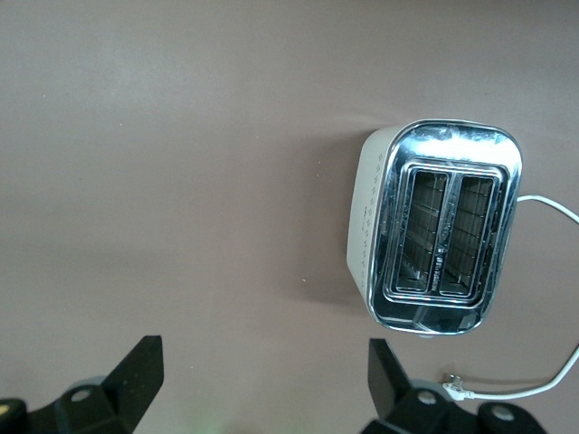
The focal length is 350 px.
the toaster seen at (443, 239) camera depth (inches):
15.5
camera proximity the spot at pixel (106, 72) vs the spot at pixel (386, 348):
spot at pixel (386, 348)
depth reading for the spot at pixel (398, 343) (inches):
24.2
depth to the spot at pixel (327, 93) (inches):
21.0
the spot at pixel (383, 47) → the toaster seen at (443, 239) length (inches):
12.2
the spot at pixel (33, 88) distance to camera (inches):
20.9
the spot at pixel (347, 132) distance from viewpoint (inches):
21.5
